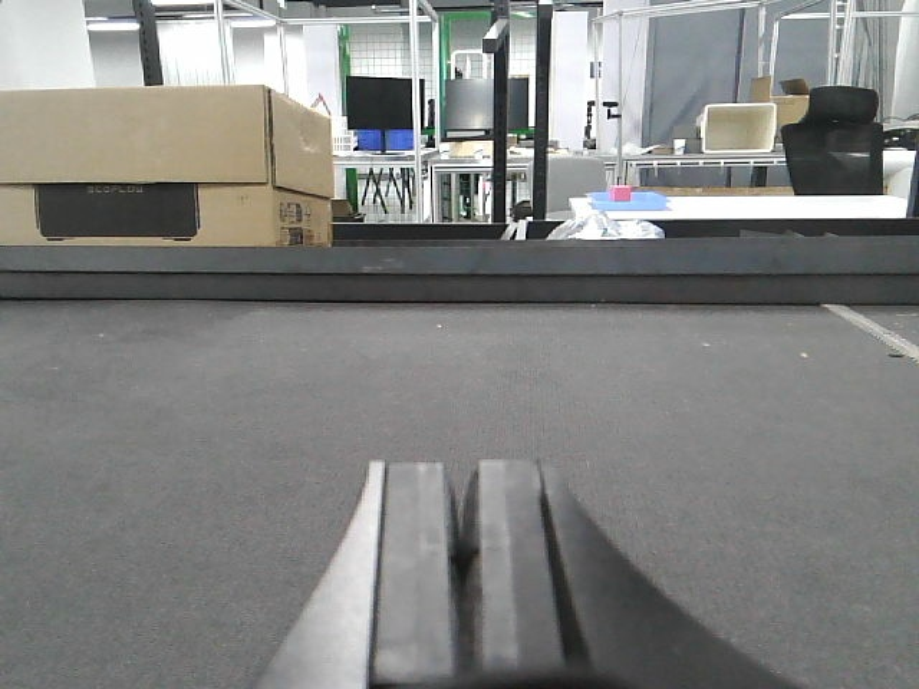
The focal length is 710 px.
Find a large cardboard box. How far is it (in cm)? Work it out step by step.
Pixel: (208, 165)
Opposite edges: (166, 88), (166, 244)
Size in pixels = 244 - 88 = 156 px
Real size ≈ 20.7 cm
Depth = focal length · real size / size in pixels = 710 · 20.7 / 156 = 94.2 cm
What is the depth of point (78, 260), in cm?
97.6
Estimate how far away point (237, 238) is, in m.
0.976
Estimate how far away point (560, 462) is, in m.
0.500
